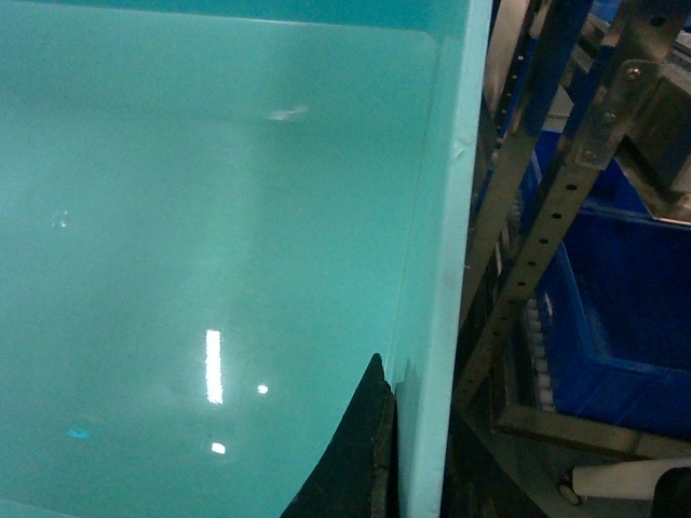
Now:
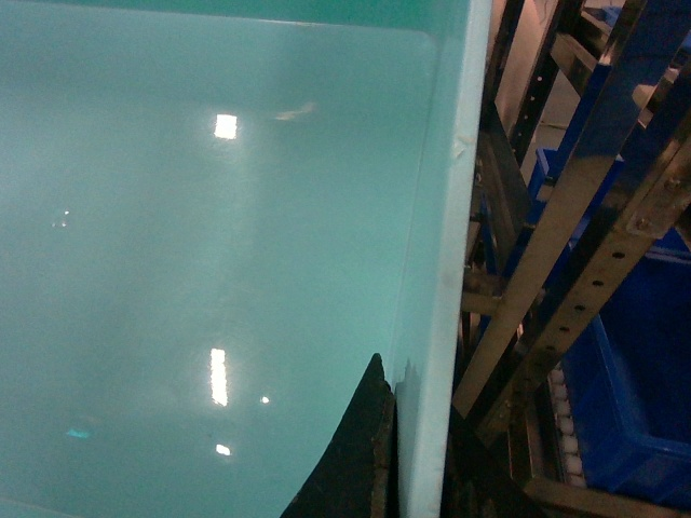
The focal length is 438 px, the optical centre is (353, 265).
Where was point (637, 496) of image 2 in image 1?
[600, 420]
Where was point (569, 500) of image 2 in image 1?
[542, 427]
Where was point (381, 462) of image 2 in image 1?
on the gripper
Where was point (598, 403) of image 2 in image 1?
[566, 338]
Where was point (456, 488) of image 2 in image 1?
on the gripper
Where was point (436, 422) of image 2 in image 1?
on the gripper
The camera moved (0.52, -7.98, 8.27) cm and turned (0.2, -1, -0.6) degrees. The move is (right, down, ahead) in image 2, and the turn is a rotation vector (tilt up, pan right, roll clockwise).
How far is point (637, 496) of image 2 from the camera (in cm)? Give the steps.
In image 1: (600, 420)
Lens distortion: small
Corrected for the turn = (600, 420) rotated by (-0.2, 1, 0.6) degrees = (609, 426)
Disparity in y = 426 - 496 = -70 px
Pixels from centre = 426 - 265 = 161 px
Depth = (focal length * move down - pixels from centre * move ahead) / disparity = (438 * (-7.98) - 161 * 8.27) / (-70) = (-3495.24 - 1331.47) / (-70) = -4826.71 / (-70) = 69.0 cm
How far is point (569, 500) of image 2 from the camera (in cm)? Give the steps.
In image 1: (542, 427)
Lens distortion: small
Corrected for the turn = (542, 427) rotated by (-0.2, 1, 0.6) degrees = (550, 432)
Disparity in y = 432 - 500 = -68 px
Pixels from centre = 432 - 265 = 167 px
Depth = (focal length * move down - pixels from centre * move ahead) / disparity = (438 * (-7.98) - 167 * 8.27) / (-68) = (-3495.24 - 1381.09) / (-68) = -4876.33 / (-68) = 71.7 cm
